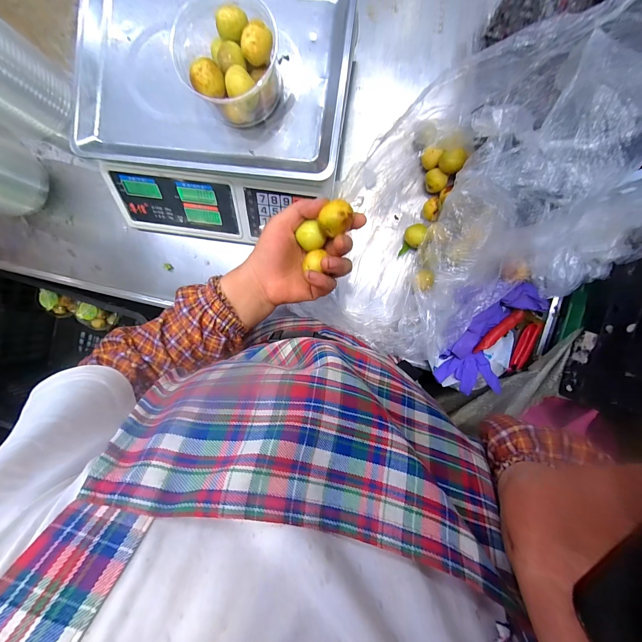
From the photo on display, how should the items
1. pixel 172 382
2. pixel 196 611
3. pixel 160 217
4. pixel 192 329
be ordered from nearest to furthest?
pixel 196 611
pixel 172 382
pixel 192 329
pixel 160 217

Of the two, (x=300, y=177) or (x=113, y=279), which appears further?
(x=113, y=279)

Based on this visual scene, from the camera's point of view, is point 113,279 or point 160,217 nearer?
point 160,217

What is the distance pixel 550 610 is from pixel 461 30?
0.63 m

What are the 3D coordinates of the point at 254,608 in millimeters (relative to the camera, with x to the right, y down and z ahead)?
(-28, 122, 120)

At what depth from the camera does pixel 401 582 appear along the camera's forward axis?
0.14 metres

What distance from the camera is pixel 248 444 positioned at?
0.15m

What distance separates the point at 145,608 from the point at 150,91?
50.3cm

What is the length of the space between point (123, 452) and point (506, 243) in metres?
0.46

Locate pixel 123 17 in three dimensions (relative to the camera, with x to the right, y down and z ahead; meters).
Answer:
(-0.251, -0.385, 0.358)

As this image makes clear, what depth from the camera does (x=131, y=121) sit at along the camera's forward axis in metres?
0.36

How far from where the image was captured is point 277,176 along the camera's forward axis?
1.135 ft

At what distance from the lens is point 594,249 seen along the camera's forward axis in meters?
0.34

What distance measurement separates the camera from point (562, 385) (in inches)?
14.82

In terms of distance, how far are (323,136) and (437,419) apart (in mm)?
334

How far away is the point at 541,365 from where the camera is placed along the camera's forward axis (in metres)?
0.39

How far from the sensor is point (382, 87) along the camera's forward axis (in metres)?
0.43

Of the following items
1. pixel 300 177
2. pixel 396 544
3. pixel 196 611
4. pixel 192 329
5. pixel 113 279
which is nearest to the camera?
pixel 196 611

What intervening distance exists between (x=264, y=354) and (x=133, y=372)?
13.0cm

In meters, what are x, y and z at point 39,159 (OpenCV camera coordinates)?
(-0.477, -0.273, 0.478)

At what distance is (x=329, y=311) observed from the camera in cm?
41.2

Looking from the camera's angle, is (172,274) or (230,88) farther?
(172,274)

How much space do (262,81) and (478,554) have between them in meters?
0.43
